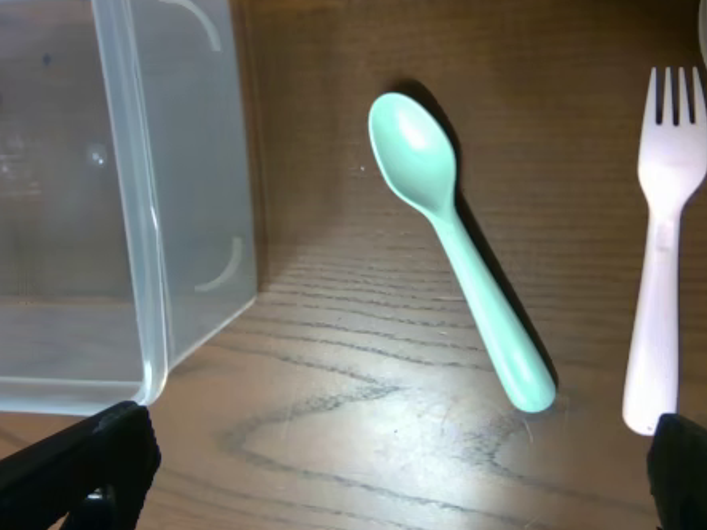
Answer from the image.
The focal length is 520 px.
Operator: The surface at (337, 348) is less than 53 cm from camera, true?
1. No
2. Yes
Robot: 2
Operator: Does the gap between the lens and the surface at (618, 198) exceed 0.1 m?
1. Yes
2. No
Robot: 1
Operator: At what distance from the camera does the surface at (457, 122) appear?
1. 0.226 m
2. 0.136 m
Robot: 1
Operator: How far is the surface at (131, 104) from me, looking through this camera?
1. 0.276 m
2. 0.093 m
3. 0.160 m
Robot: 3
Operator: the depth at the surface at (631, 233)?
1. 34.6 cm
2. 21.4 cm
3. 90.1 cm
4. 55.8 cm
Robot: 2
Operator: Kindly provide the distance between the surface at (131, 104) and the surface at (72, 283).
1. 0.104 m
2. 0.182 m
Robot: 2
